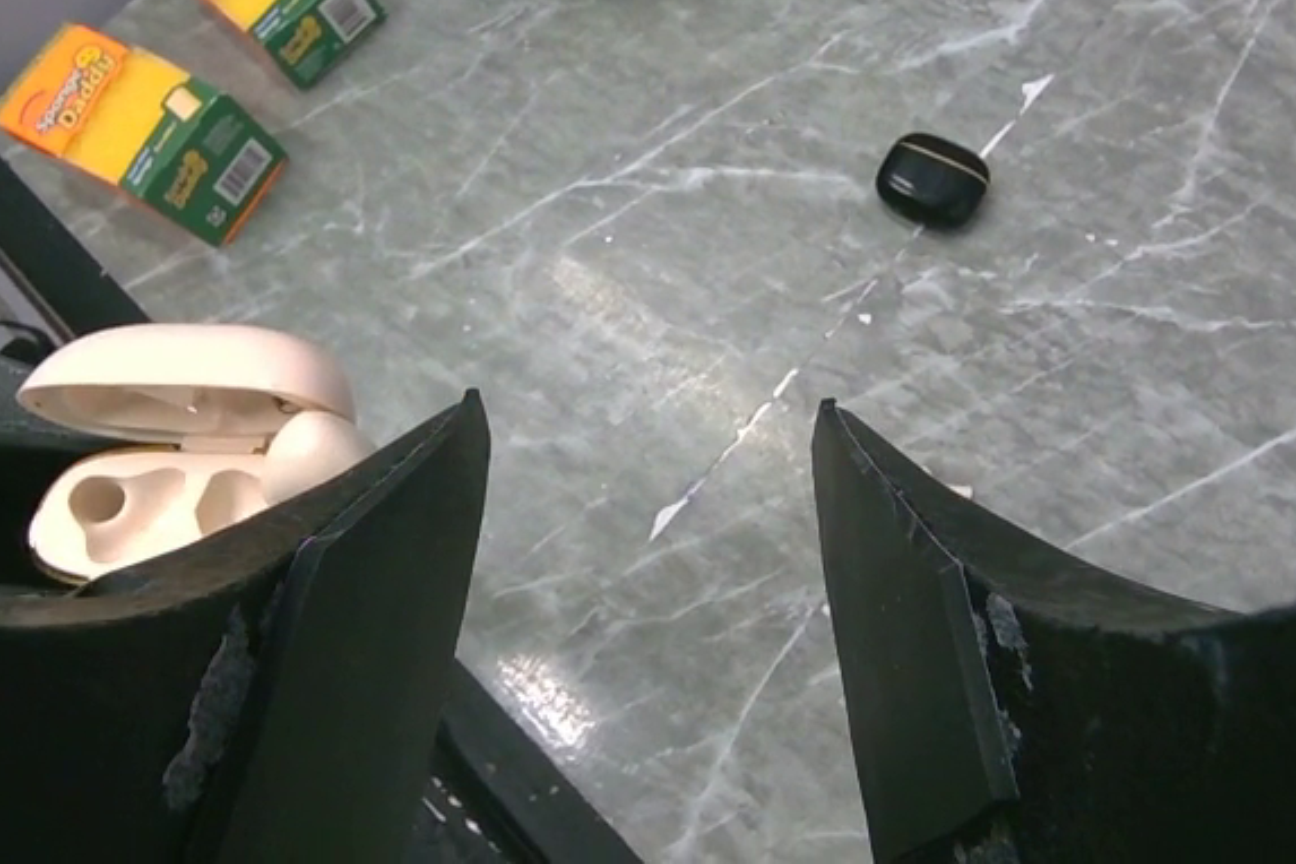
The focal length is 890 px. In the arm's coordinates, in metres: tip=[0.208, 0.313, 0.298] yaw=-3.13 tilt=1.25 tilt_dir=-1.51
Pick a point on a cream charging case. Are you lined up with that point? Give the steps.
Cream charging case: at (236, 412)
Where the gripper would land, going straight down: (765, 578)
Gap right in the picture ≈ -0.063 m
Gap up in the picture ≈ 0.000 m
Picture right, in the arm's axes = (cos(yaw), sin(yaw)) = (cos(-3.13), sin(-3.13)) = (-1.000, -0.012)
Picture up, in the arm's axes = (-sin(yaw), cos(yaw)) = (0.012, -1.000)
Move = gap right × picture right + gap up × picture up = -0.063 × (-1.000, -0.012) + 0.000 × (0.012, -1.000) = (0.063, 0.001) m
New position = tip + move = (0.208, 0.313) + (0.063, 0.001) = (0.271, 0.314) m
Length of the move = √(0.063² + 0.001²) = 0.063 m
Lined up (within 0.02 m)? 0.063 ≥ 0.02, so no
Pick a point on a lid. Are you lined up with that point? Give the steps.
Lid: at (145, 383)
Where the gripper would land, going straight down: (765, 578)
Gap right in the picture ≈ -0.070 m
Gap up in the picture ≈ 0.002 m
Picture right, in the arm's axes = (cos(yaw), sin(yaw)) = (cos(-3.13), sin(-3.13)) = (-1.000, -0.012)
Picture up, in the arm's axes = (-sin(yaw), cos(yaw)) = (0.012, -1.000)
Move = gap right × picture right + gap up × picture up = -0.070 × (-1.000, -0.012) + 0.002 × (0.012, -1.000) = (0.070, -0.001) m
New position = tip + move = (0.208, 0.313) + (0.070, -0.001) = (0.278, 0.312) m
Length of the move = √(0.070² + (-0.001)²) = 0.070 m
Lined up (within 0.02 m)? 0.070 ≥ 0.02, so no
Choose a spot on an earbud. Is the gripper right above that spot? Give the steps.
Earbud: at (315, 446)
Where the gripper would land, going straight down: (765, 578)
Gap right in the picture ≈ -0.043 m
Gap up in the picture ≈ -0.009 m (measured parallel to the ground, though from here the point appears above the landing spot)
Picture right, in the arm's axes = (cos(yaw), sin(yaw)) = (cos(-3.13), sin(-3.13)) = (-1.000, -0.012)
Picture up, in the arm's axes = (-sin(yaw), cos(yaw)) = (0.012, -1.000)
Move = gap right × picture right + gap up × picture up = -0.043 × (-1.000, -0.012) + (-0.009) × (0.012, -1.000) = (0.043, 0.010) m
New position = tip + move = (0.208, 0.313) + (0.043, 0.010) = (0.251, 0.323) m
Length of the move = √(0.043² + 0.010²) = 0.044 m
Lined up (within 0.02 m)? 0.044 ≥ 0.02, so no
